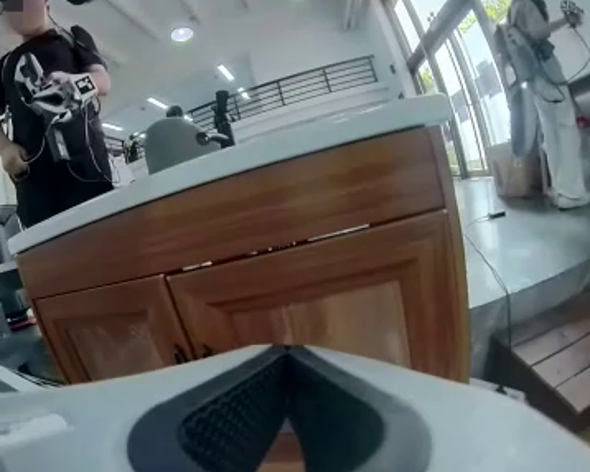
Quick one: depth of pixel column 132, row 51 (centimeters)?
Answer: 442.0 cm
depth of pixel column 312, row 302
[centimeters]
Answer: 23.4 cm
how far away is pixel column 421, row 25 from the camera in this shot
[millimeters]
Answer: 3464 mm
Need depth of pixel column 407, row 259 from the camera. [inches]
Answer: 8.3 in
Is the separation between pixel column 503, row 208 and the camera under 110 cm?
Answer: no
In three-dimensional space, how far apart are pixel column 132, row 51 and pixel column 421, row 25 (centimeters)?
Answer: 637.1 cm
